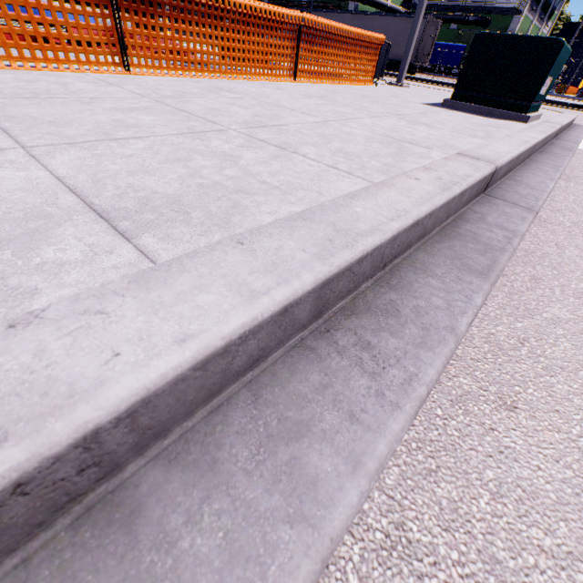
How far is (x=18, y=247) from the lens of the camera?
81cm

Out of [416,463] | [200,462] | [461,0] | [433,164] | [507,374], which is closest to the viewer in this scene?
[200,462]

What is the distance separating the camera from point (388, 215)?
4.01 feet

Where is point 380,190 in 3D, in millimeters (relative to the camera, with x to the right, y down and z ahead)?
(440, -499, 1445)

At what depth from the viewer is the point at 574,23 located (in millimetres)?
63500

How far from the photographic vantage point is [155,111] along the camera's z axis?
7.66ft

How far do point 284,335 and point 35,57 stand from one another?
452 centimetres

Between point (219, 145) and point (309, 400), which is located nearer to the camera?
point (309, 400)

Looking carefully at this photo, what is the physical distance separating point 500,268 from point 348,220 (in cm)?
88

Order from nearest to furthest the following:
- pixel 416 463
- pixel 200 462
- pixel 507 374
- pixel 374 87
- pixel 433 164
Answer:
pixel 200 462
pixel 416 463
pixel 507 374
pixel 433 164
pixel 374 87

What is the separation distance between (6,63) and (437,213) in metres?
4.99

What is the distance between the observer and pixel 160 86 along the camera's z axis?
3.41 metres

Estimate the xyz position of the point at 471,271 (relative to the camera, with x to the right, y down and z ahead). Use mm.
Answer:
(850, -93, 1377)

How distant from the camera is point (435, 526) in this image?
651 millimetres

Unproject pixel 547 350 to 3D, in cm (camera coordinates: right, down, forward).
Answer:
(99, 23, 113)

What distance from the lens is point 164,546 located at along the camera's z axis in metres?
0.52

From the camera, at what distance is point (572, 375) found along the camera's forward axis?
104 centimetres

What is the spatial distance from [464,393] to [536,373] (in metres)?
0.33

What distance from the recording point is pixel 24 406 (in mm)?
467

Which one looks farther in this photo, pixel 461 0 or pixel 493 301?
pixel 461 0

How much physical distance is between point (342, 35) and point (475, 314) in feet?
24.4

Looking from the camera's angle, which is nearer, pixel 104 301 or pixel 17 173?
pixel 104 301

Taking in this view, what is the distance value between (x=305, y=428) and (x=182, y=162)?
1400 millimetres
